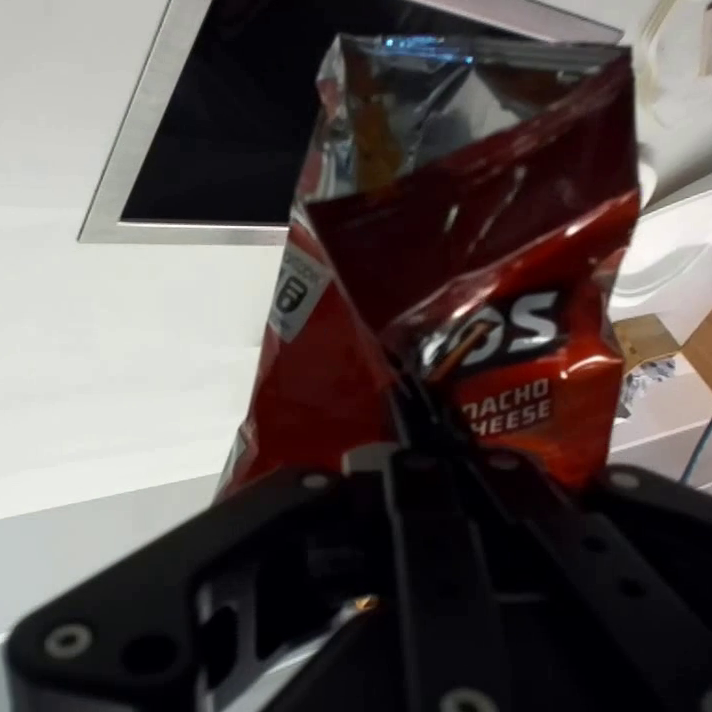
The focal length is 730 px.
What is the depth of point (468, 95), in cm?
14.3
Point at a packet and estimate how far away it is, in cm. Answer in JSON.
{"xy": [337, 381], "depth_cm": 15.6}
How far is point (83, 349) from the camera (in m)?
0.484
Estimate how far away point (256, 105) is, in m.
0.365
